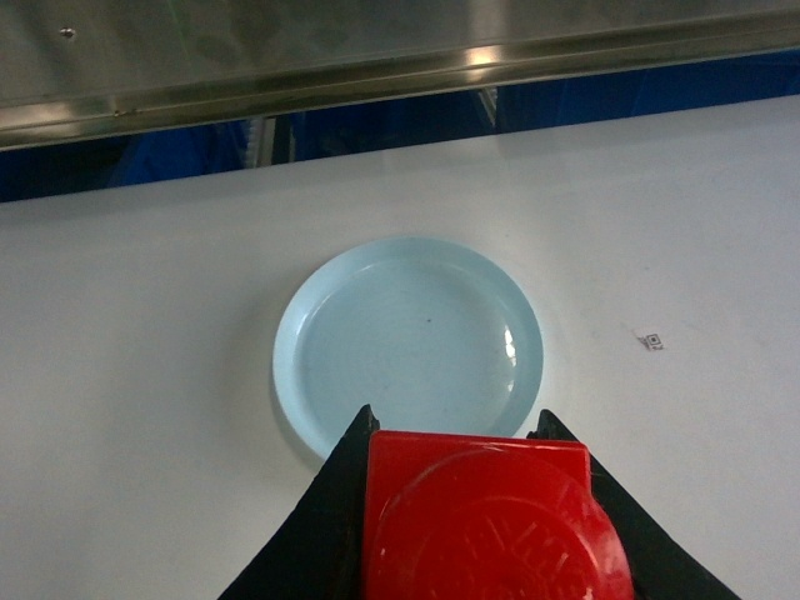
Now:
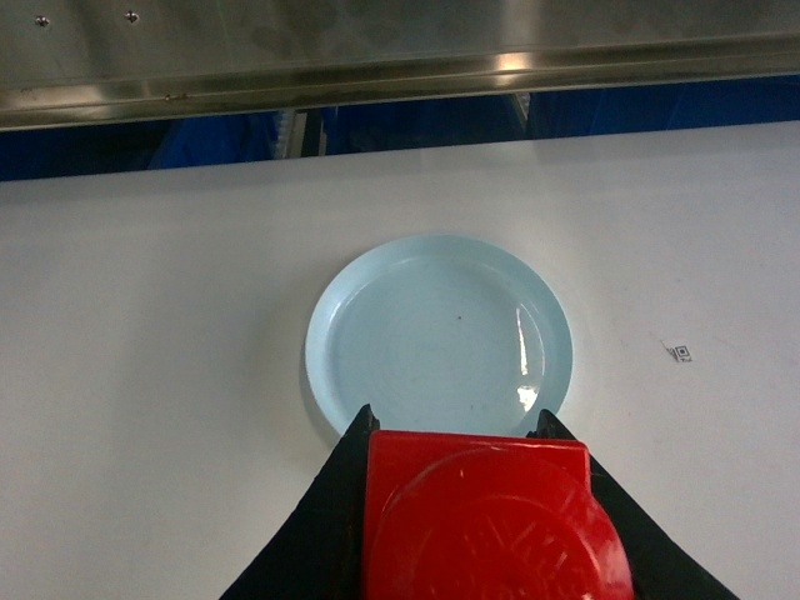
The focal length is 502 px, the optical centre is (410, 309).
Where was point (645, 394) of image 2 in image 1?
[619, 385]
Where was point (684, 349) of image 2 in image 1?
[655, 337]
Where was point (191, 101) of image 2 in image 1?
[141, 116]
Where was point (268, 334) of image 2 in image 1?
[235, 349]
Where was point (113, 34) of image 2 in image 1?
[50, 51]
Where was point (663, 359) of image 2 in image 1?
[635, 348]
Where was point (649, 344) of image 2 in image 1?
[620, 334]
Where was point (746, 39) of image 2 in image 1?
[698, 23]
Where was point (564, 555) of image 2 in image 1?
on the gripper
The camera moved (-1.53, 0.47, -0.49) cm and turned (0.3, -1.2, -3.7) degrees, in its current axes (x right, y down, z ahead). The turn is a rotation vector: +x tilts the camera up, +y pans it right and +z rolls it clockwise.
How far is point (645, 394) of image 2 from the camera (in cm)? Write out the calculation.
In image 1: (619, 385)
Lens distortion: small
With the camera's turn undone = (619, 385) rotated by (-0.3, 1.2, 3.7) degrees = (626, 402)
Shift in x = 626 - 645 = -19 px
Pixels from centre = 626 - 410 = 216 px
Depth = (focal length * move right - pixels from centre * move ahead) / shift = (502 * (-1.53) - 216 * (-0.49)) / (-19) = (-768.06 - (-105.84)) / (-19) = -662.22 / (-19) = 34.9 cm
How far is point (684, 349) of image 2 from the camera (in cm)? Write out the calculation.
In image 1: (655, 337)
Lens distortion: small
With the camera's turn undone = (655, 337) rotated by (-0.3, 1.2, 3.7) degrees = (666, 356)
Shift in x = 666 - 684 = -18 px
Pixels from centre = 666 - 410 = 256 px
Depth = (focal length * move right - pixels from centre * move ahead) / shift = (502 * (-1.53) - 256 * (-0.49)) / (-18) = (-768.06 - (-125.44)) / (-18) = -642.62 / (-18) = 35.7 cm
